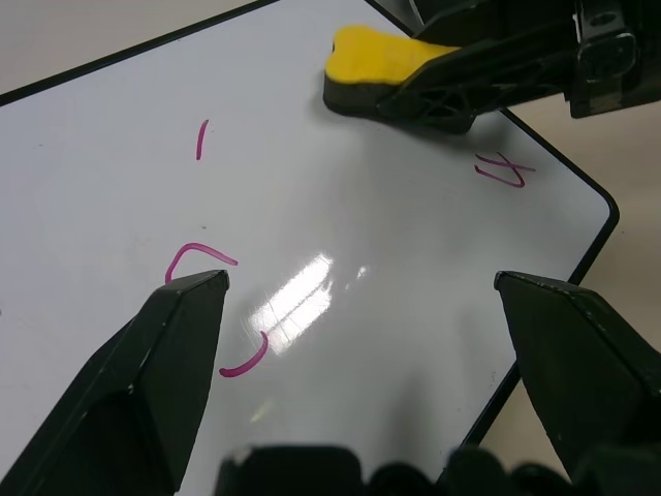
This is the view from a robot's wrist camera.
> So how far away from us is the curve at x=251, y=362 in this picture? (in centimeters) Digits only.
12.9
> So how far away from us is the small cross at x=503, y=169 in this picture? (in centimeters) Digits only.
19.1
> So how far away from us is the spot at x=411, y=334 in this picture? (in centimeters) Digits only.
14.4
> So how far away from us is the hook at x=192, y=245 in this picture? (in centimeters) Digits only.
14.1
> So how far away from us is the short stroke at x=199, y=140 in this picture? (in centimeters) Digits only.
16.0
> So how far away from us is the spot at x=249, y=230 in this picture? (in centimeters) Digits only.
14.8
